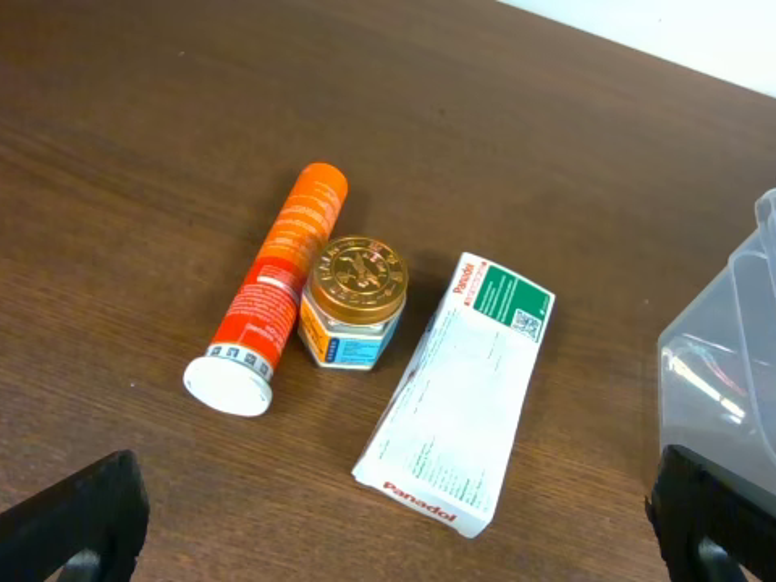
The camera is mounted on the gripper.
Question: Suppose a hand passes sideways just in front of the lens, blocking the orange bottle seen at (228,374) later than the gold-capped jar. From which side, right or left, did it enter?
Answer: right

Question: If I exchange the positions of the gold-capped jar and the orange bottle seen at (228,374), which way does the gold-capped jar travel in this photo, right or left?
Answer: left

